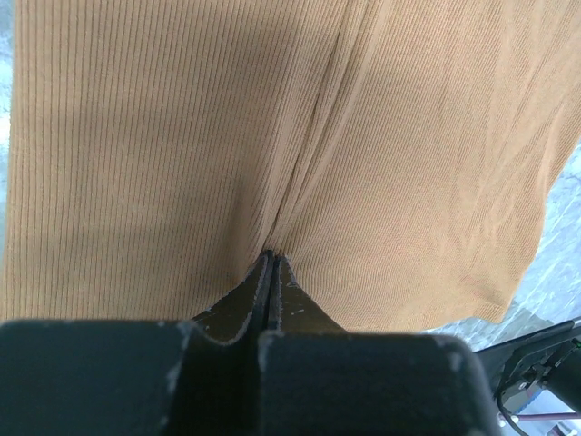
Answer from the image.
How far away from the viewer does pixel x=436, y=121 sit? 16.0 centimeters.
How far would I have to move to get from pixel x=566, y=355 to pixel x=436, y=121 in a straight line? 37.3 centimeters.
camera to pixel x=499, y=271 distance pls 24.8 centimeters.
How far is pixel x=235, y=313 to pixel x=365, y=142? 9.5 centimeters.
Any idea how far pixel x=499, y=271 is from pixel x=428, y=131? 14.3 centimeters.
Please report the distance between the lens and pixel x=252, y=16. 10.7 centimeters.
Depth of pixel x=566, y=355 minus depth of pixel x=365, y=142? 23.2 centimeters.
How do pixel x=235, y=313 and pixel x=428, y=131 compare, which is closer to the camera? Pixel x=235, y=313.
